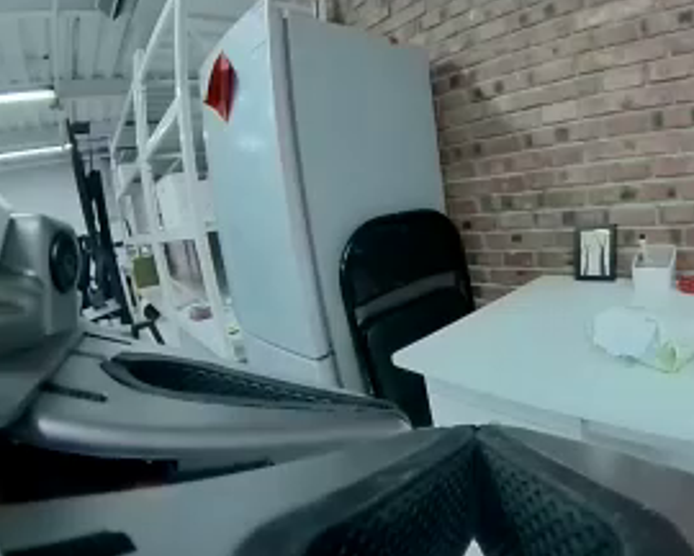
[request] Is the camera closer to the pack located at column 649, row 338 than to the spot at pixel column 584, row 227? Format: JSON
[reply] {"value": true}
[request] In terms of depth, which comes first from the camera: the spot at pixel column 476, row 482 or the spot at pixel column 497, row 114? Format: JSON
[reply] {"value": "spot at pixel column 476, row 482"}
[request] Need the farther of the spot at pixel column 474, row 395 and the spot at pixel column 327, row 312 from the camera. Format: JSON
[reply] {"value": "spot at pixel column 327, row 312"}
[request] What is the distance between the camera and the spot at pixel column 317, row 253 (mm)? Format: JSON
[reply] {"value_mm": 923}
